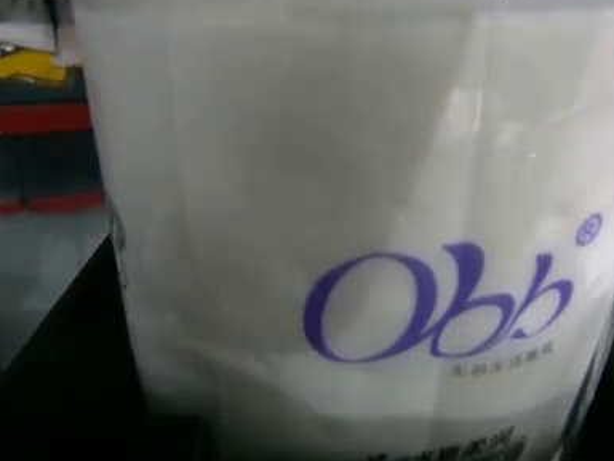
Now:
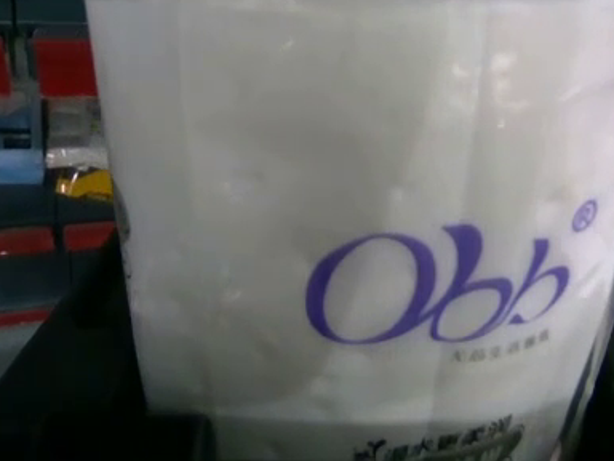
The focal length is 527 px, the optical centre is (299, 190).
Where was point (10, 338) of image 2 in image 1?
out of view
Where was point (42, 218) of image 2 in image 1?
out of view
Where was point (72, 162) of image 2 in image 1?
out of view
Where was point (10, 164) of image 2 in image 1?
out of view
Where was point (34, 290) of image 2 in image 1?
out of view
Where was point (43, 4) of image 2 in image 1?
out of view
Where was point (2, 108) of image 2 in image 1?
out of view
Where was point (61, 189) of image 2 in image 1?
out of view
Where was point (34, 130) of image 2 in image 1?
out of view
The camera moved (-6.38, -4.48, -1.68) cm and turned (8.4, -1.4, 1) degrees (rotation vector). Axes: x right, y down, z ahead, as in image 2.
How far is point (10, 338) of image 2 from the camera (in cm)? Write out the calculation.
In image 1: out of view, so can't triangulate
Estimated depth ≈ 103.7 cm
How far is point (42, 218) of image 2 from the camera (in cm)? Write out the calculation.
In image 1: out of view, so can't triangulate
Estimated depth ≈ 67.2 cm
